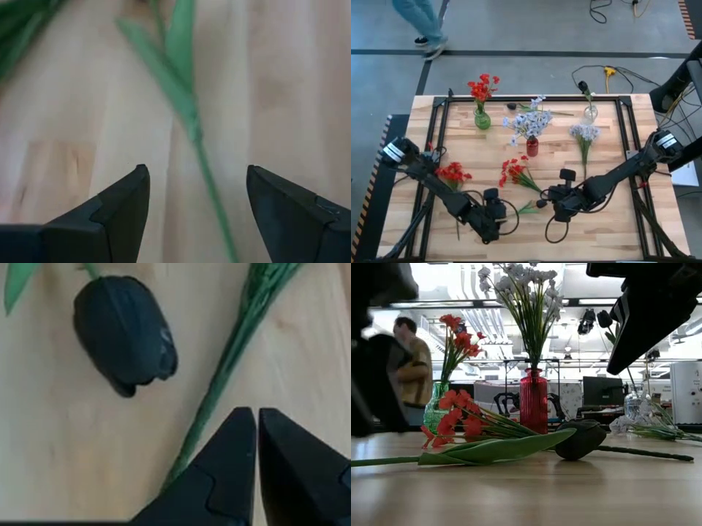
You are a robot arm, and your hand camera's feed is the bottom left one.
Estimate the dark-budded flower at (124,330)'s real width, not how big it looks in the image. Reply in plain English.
roughly 3.1 centimeters
